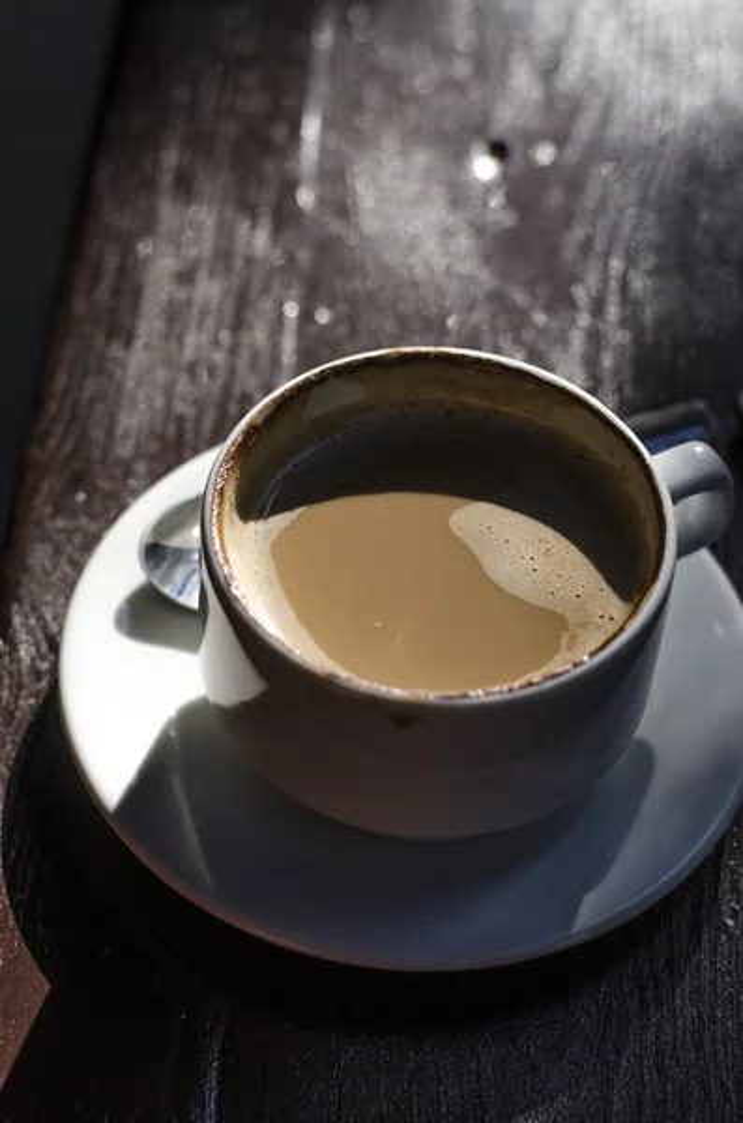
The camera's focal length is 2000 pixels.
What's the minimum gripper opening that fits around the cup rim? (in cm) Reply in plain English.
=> 9.0 centimetres, roughly.
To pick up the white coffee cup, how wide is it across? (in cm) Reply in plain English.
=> 9.5 centimetres or so.
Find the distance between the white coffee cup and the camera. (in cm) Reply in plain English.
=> Somewhere near 36.7 centimetres.
